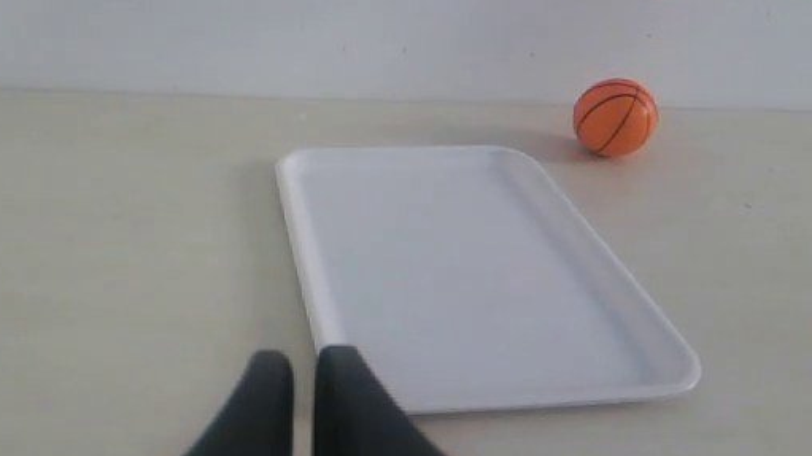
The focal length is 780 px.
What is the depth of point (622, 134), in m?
0.595
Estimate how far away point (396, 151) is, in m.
0.594
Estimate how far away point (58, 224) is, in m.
0.496
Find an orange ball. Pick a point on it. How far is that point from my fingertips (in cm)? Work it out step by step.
Where the fingertips would meet: pixel (314, 440), depth ~ 12.0 cm
Orange ball: pixel (615, 112), depth ~ 59.2 cm
Forward = object depth - fingertip depth = 59.2 - 12.0 = 47.2 cm
Right of the fingertips ~ 23.3 cm
Down from the fingertips ~ -12.2 cm
Total distance = sqrt(forward**2 + right**2 + down**2) = sqrt(47.2**2 + 23.3**2 + (-12.2)**2) = 54.0 cm
